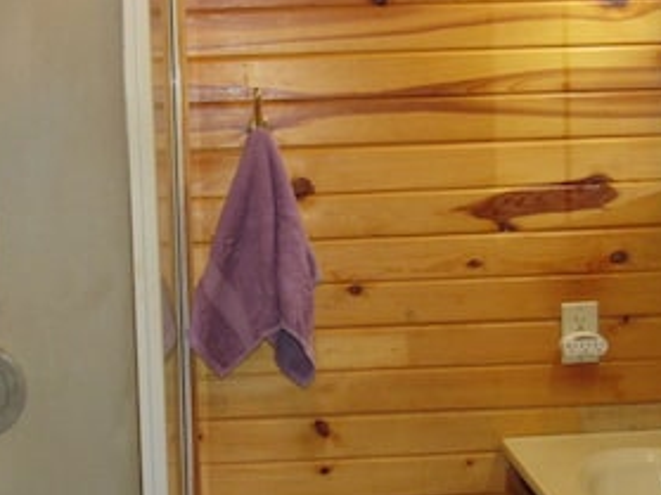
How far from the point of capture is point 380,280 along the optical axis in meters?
1.83

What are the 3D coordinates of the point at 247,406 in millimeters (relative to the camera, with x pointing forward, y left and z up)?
(1845, 184, -341)

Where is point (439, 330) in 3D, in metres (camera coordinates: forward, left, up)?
(1.86, -0.23, -0.18)

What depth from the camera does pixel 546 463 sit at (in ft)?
5.83

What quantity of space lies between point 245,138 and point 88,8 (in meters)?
0.42

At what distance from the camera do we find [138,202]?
56.3 inches

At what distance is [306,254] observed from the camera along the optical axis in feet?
5.56

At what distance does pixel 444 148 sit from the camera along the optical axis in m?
1.80

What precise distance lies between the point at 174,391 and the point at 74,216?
40 cm

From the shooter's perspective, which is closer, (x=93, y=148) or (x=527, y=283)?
(x=93, y=148)

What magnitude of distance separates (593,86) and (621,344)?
0.57 meters

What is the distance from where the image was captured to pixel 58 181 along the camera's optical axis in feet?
5.37

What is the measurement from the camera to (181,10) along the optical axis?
5.50 feet

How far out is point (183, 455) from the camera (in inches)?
67.1

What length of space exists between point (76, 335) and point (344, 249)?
23.0 inches

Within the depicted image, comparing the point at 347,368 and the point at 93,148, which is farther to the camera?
the point at 347,368

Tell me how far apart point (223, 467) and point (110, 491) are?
28 centimetres

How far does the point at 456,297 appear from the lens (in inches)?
72.9

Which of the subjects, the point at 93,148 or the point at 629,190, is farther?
the point at 629,190

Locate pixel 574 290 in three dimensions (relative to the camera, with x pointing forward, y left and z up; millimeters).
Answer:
(1877, -529, -88)

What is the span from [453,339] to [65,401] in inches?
32.8
